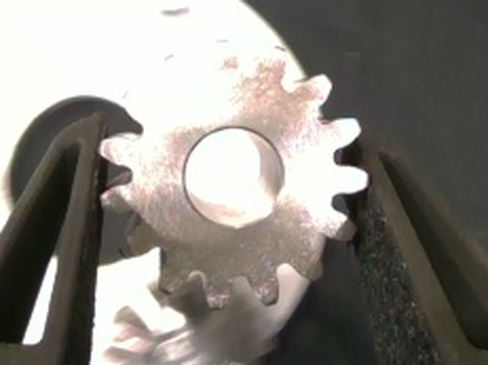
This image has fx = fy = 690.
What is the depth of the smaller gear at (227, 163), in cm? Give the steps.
Actual span: about 3.8 cm
Endpoints: (153, 78), (320, 269)
Span in the image = sqrt((320 - 153)^2 + (269 - 78)^2) = 254 px
Distance from the camera = focal length * actual span / span in the image = 690 * 3.8 / 254 = 10.3 cm
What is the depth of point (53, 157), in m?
0.11
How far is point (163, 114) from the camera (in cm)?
10.4
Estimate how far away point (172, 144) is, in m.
0.10
